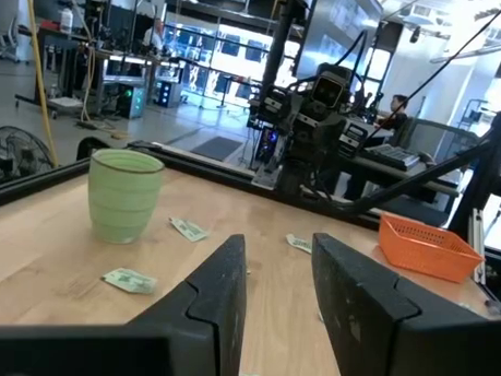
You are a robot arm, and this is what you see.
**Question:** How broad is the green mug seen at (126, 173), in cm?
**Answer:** roughly 7.9 cm

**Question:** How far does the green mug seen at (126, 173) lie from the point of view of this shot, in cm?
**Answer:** roughly 40.3 cm

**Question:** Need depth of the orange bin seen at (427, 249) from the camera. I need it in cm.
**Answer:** roughly 57.7 cm

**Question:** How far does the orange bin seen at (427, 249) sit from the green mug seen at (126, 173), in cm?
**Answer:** roughly 48.5 cm

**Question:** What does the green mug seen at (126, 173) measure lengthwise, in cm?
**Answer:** roughly 12.3 cm

